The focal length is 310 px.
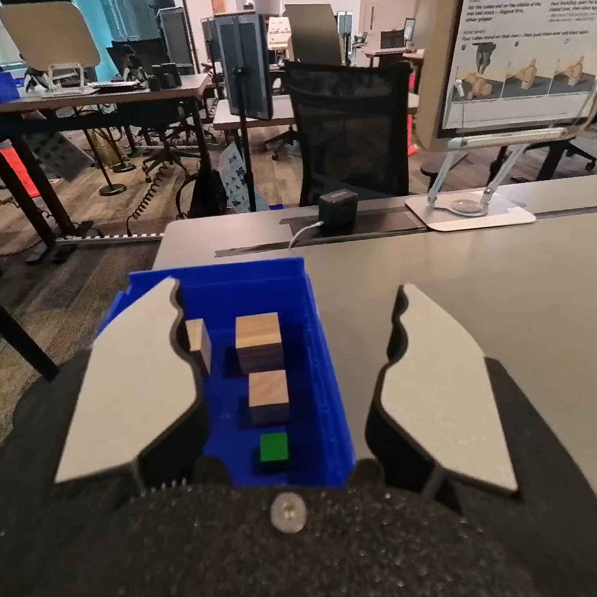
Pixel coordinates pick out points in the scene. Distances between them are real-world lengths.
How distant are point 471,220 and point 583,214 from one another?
9.13 inches

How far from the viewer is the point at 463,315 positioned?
0.438m

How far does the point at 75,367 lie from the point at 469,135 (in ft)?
2.150

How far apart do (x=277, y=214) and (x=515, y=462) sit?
68.4cm

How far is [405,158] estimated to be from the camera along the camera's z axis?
3.102 feet

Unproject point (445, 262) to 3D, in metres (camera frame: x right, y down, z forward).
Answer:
(0.254, -0.063, 0.539)

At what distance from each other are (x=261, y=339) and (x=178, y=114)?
5.309ft

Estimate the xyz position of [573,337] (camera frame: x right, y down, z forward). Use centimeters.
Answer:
(35.2, 5.0, 40.2)

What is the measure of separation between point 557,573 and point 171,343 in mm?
90

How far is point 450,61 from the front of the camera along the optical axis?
0.484 meters

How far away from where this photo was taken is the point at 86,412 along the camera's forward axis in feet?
0.218

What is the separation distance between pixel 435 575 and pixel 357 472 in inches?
0.72

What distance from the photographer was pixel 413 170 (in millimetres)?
3008

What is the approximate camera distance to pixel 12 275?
1891 mm

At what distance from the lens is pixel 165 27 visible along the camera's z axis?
7.092 ft

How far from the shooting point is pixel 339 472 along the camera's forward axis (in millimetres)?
216

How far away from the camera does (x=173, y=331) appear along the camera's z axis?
0.091 m

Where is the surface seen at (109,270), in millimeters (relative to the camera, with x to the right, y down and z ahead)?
(-1187, -173, 1885)
